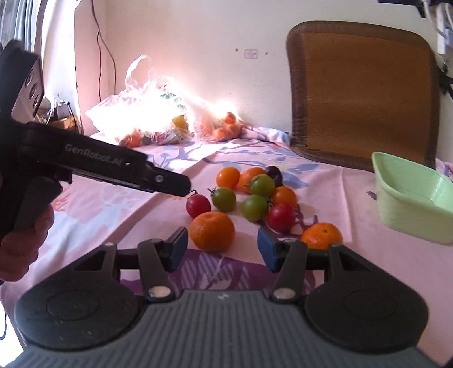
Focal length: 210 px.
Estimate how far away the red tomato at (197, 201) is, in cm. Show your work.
Actual size ≈ 2.5 cm
Edge pixels: (185, 207), (207, 198)
Apparent size = √((207 - 185)² + (207 - 198)²) = 24 px
Depth = focal length · actual size / apparent size = 210 · 2.5 / 24 = 21.9 cm
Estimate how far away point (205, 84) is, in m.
0.53
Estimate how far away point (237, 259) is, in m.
0.18
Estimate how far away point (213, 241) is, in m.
0.18
